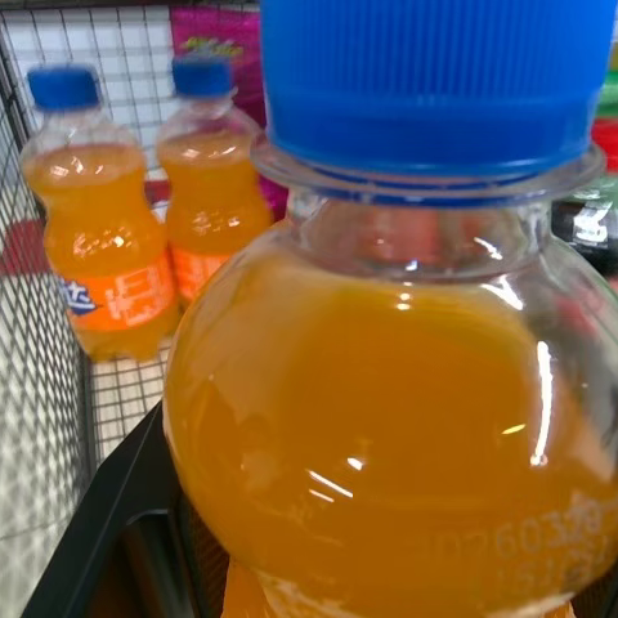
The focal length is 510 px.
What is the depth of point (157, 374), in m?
0.308
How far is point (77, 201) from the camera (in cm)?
25.1
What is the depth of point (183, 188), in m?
0.273
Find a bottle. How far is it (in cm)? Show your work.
Position in the image: (84, 168)
Edge pixels: (46, 226), (144, 198)
Apparent span = √((144 - 46)² + (226 - 198)²) = 102 px
Real span ≈ 5.1 cm
Distance from the camera = focal length × real span / apparent span = 510 × 5.1 / 102 = 25.5 cm
